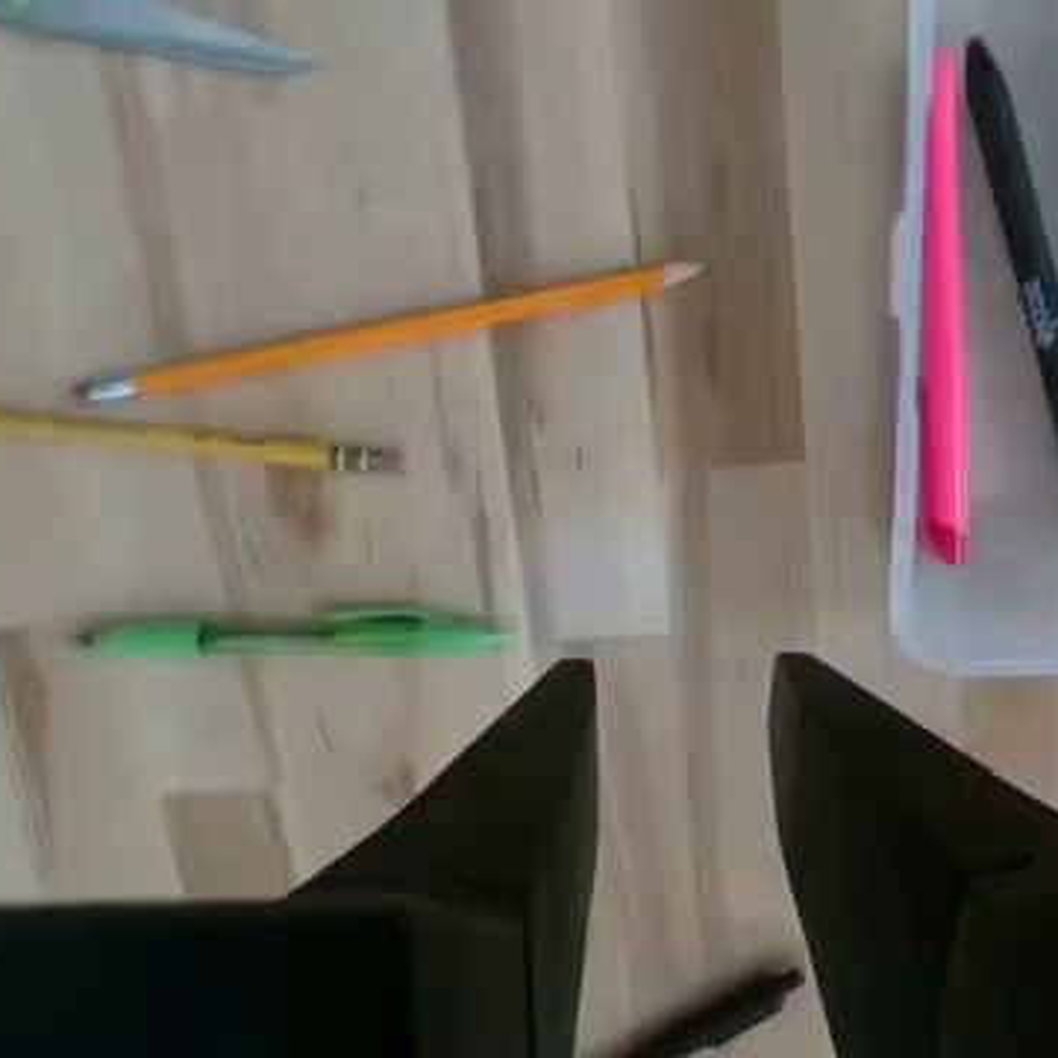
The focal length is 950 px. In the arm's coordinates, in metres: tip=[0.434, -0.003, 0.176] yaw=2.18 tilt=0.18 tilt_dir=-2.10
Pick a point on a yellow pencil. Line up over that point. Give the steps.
Yellow pencil: pixel (74, 430)
Spot straight below the gripper: (668, 472)
Gap right in the image ≈ -0.181 m
Gap up in the image ≈ 0.012 m
Image right, in the arm's axes = (cos(yaw), sin(yaw)) = (cos(2.18), sin(2.18)) = (-0.572, 0.820)
Image up, in the arm's axes = (-sin(yaw), cos(yaw)) = (-0.820, -0.572)
Move = gap right × image right + gap up × image up = -0.181 × (-0.572, 0.820) + 0.012 × (-0.820, -0.572) = (0.094, -0.155) m
New position = tip + move = (0.434, -0.003) + (0.094, -0.155) = (0.528, -0.158) m
Distance to move = √(0.094² + (-0.155)²) = 0.181 m
Lined up to begin with (within 0.02 m)? 0.181 ≥ 0.02, so no
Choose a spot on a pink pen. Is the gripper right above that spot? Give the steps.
Pink pen: pixel (944, 295)
Spot straight below the gripper: (668, 472)
Gap right in the image ≈ 0.077 m
Gap up in the image ≈ 0.052 m
Image right, in the arm's axes = (cos(yaw), sin(yaw)) = (cos(2.18), sin(2.18)) = (-0.572, 0.820)
Image up, in the arm's axes = (-sin(yaw), cos(yaw)) = (-0.820, -0.572)
Move = gap right × image right + gap up × image up = 0.077 × (-0.572, 0.820) + 0.052 × (-0.820, -0.572) = (-0.087, 0.033) m
New position = tip + move = (0.434, -0.003) + (-0.087, 0.033) = (0.347, 0.030) m
Distance to move = √((-0.087)² + 0.033²) = 0.093 m
Lined up (within 0.02 m)? 0.093 ≥ 0.02, so no
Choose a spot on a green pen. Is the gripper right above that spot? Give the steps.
Green pen: pixel (292, 630)
Spot straight below the gripper: (668, 472)
Gap right in the image ≈ -0.118 m
Gap up in the image ≈ -0.052 m
Image right, in the arm's axes = (cos(yaw), sin(yaw)) = (cos(2.18), sin(2.18)) = (-0.572, 0.820)
Image up, in the arm's axes = (-sin(yaw), cos(yaw)) = (-0.820, -0.572)
Move = gap right × image right + gap up × image up = -0.118 × (-0.572, 0.820) + (-0.052) × (-0.820, -0.572) = (0.110, -0.067) m
New position = tip + move = (0.434, -0.003) + (0.110, -0.067) = (0.544, -0.070) m
Distance to move = √(0.110² + (-0.067)²) = 0.129 m
Lined up (within 0.02 m)? 0.129 ≥ 0.02, so no
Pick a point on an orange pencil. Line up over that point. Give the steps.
Orange pencil: pixel (398, 330)
Spot straight below the gripper: (668, 472)
Gap right in the image ≈ -0.078 m
Gap up in the image ≈ 0.041 m
Image right, in the arm's axes = (cos(yaw), sin(yaw)) = (cos(2.18), sin(2.18)) = (-0.572, 0.820)
Image up, in the arm's axes = (-sin(yaw), cos(yaw)) = (-0.820, -0.572)
Move = gap right × image right + gap up × image up = -0.078 × (-0.572, 0.820) + 0.041 × (-0.820, -0.572) = (0.011, -0.087) m
New position = tip + move = (0.434, -0.003) + (0.011, -0.087) = (0.445, -0.090) m
Distance to move = √(0.011² + (-0.087)²) = 0.088 m
Lined up to begin with (within 0.02 m)? 0.088 ≥ 0.02, so no
